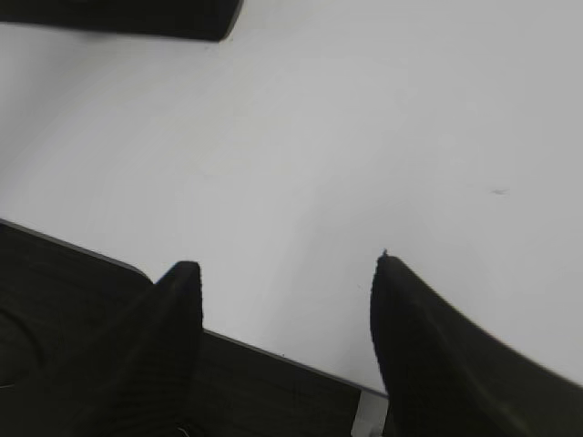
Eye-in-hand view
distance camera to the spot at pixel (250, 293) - 0.251 meters
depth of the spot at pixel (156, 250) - 0.277 meters
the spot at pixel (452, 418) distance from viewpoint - 0.071 meters
